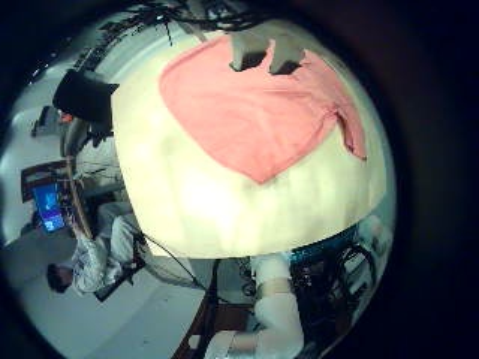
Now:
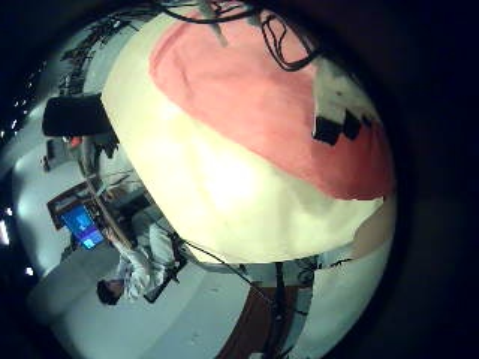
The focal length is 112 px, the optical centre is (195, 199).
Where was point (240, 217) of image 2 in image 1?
[187, 216]
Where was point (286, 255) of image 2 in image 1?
[220, 252]
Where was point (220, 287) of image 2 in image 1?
[173, 299]
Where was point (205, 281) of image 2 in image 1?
[159, 291]
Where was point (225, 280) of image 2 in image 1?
[178, 292]
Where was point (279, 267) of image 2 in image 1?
[216, 264]
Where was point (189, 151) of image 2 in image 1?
[163, 164]
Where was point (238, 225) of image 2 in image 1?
[185, 222]
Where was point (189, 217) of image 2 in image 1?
[152, 212]
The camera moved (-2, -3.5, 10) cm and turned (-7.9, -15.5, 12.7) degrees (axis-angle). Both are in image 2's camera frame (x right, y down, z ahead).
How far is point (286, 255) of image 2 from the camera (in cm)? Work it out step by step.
Same point in image 1: (220, 252)
Lens distortion: too large to triangulate
Depth by eye ≈ 18.3 cm
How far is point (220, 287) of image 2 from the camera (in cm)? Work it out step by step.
Same point in image 1: (173, 299)
Lens distortion: too large to triangulate
Depth by eye ≈ 135.4 cm
